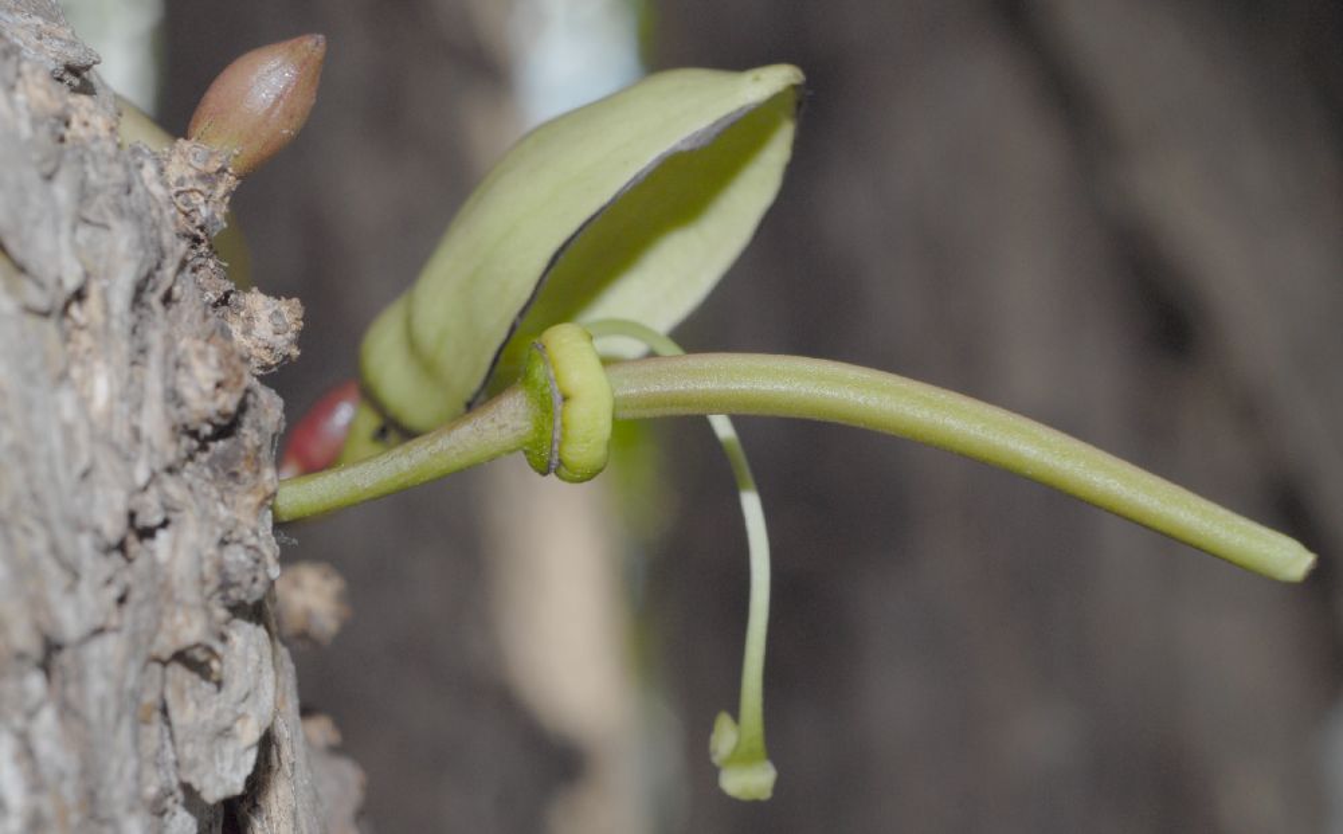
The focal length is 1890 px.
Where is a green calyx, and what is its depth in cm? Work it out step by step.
Location: (568, 406)
Endpoints: (562, 324), (574, 482)
Size in pixels = sqrt((574 - 562)**2 + (482 - 324)**2) = 158 px
True size ~ 1.0 cm
Distance = focal length * true size / size in pixels = 1890 * 1.0 / 158 = 12.0 cm
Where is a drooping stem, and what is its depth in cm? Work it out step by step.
Location: (823, 402)
Endpoints: (284, 482), (1307, 555)
Size in pixels = sqrt((1307 - 284)**2 + (555 - 482)**2) = 1026 px
True size ~ 6.5 cm
Distance = focal length * true size / size in pixels = 1890 * 6.5 / 1026 = 12.0 cm
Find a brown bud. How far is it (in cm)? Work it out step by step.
Location: (261, 101)
Endpoints: (214, 147), (324, 36)
Size in pixels = sqrt((324 - 214)**2 + (147 - 36)**2) = 156 px
True size ~ 1.0 cm
Distance = focal length * true size / size in pixels = 1890 * 1.0 / 156 = 12.1 cm
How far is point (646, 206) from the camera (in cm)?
15.3
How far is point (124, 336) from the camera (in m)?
0.109
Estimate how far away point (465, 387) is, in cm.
14.1
